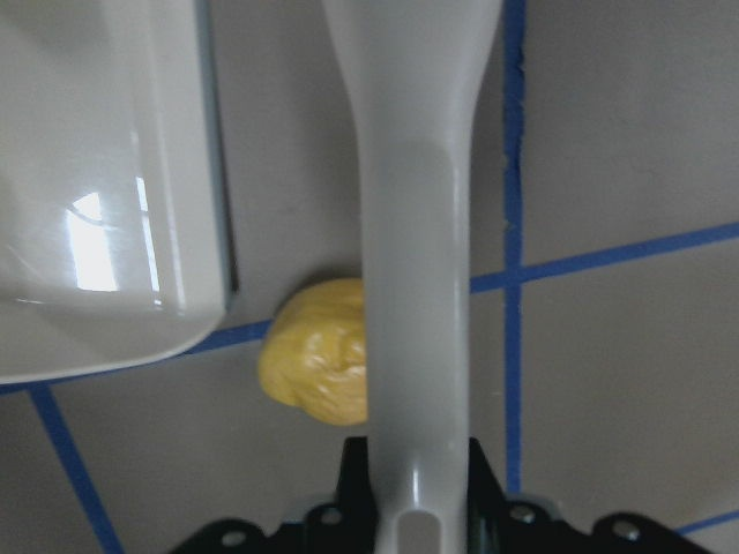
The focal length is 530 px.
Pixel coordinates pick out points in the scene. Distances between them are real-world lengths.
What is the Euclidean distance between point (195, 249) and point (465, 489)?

16.7 cm

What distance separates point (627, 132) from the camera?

26.2 cm

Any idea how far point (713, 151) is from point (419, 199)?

24.2 cm

